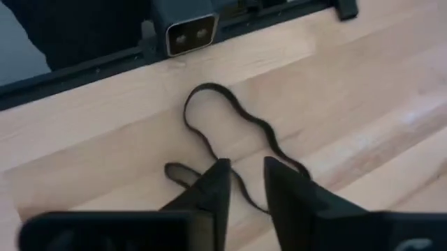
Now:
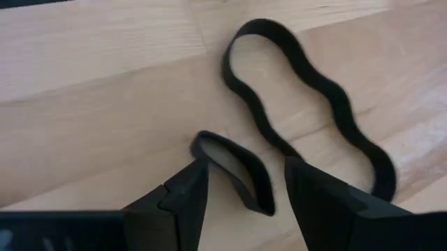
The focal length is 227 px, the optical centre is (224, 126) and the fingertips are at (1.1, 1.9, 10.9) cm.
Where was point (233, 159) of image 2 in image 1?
[193, 177]
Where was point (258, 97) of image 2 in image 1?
[204, 135]
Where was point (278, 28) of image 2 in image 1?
[220, 87]
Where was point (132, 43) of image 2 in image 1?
[123, 107]
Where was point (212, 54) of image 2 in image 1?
[176, 108]
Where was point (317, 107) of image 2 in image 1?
[254, 134]
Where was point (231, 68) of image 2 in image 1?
[186, 118]
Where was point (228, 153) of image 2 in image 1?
[192, 174]
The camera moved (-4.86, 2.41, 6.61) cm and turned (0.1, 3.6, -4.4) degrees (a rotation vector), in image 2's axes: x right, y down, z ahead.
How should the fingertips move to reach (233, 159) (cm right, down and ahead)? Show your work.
Match in image 1: (193, 177)
Lens distortion: small
Without the rotation = (193, 177) rotated by (-0.1, -3.6, 4.4) degrees = (174, 175)
Shift in x = 174 - 233 = -59 px
Pixels from centre = 174 - 224 = -50 px
Depth = (focal length * move right - pixels from centre * move ahead) / shift = (227 * (-4.86) - (-50) * 6.61) / (-59) = (-1103.22 - (-330.5)) / (-59) = -772.72 / (-59) = 13.1 cm
Right of the camera = (x - centre x) * depth / focal length = (233 - 224) * 13.1 / 227 = 0.5 cm
Down from the camera = (y - centre y) * depth / focal length = (159 - 126) * 13.1 / 227 = 1.9 cm
From the fingertips = (right, down, depth) - fingertips = (0.5, 1.9, 13.1) - (1.1, 1.9, 10.9) = (-0.6, 0.0, 2.2) cm
Would closing now pinch that exact spot? no
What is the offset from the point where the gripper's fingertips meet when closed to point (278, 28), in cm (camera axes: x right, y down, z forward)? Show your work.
Match in image 1: (220, 87)
Lens distortion: small
Without the rotation = (220, 87) rotated by (-0.1, -3.6, 4.4) degrees = (209, 87)
Shift in x = 209 - 278 = -69 px
Pixels from centre = 209 - 224 = -15 px
Depth = (focal length * move right - pixels from centre * move ahead) / shift = (227 * (-4.86) - (-15) * 6.61) / (-69) = (-1103.22 - (-99.15)) / (-69) = -1004.07 / (-69) = 14.6 cm
Right of the camera = (x - centre x) * depth / focal length = (278 - 224) * 14.6 / 227 = 3.5 cm
Down from the camera = (y - centre y) * depth / focal length = (28 - 126) * 14.6 / 227 = -6.3 cm
From the fingertips = (right, down, depth) - fingertips = (3.5, -6.3, 14.6) - (1.1, 1.9, 10.9) = (2.4, -8.2, 3.7) cm
Would closing now pinch that exact spot? no
